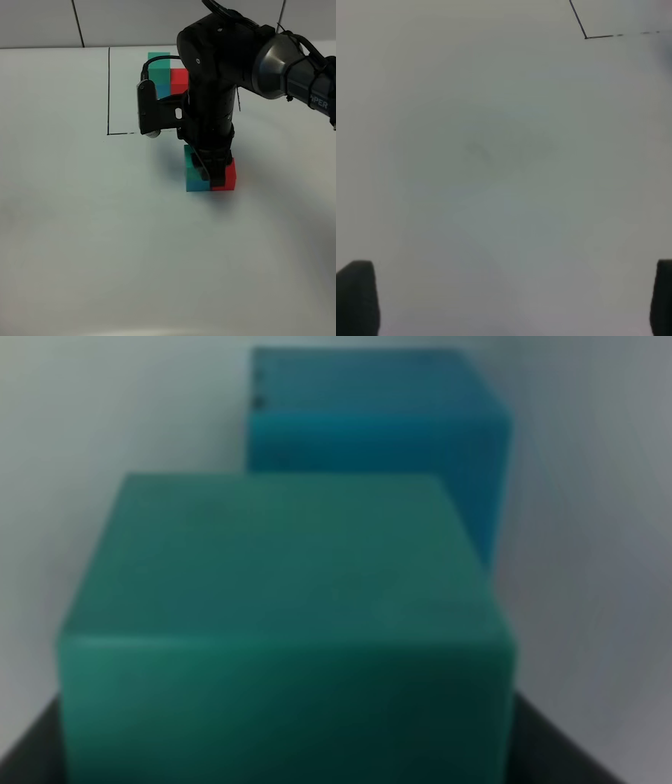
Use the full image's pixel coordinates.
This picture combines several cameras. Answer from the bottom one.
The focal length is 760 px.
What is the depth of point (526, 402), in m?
0.154
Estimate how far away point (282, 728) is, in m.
0.081
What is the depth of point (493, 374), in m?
0.151
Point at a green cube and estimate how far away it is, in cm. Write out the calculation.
Location: (282, 644)
Edge pixels: (60, 659), (513, 659)
Apparent size = 513 - 60 = 453 px
Real size ≈ 4.6 cm
Distance = focal length * real size / apparent size = 760 * 4.6 / 453 = 7.7 cm
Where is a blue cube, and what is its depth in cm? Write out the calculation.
Location: (380, 423)
Edge pixels: (248, 425), (506, 464)
Apparent size = sqrt((506 - 248)^2 + (464 - 425)^2) = 261 px
Real size ≈ 4.1 cm
Distance = focal length * real size / apparent size = 760 * 4.1 / 261 = 11.9 cm
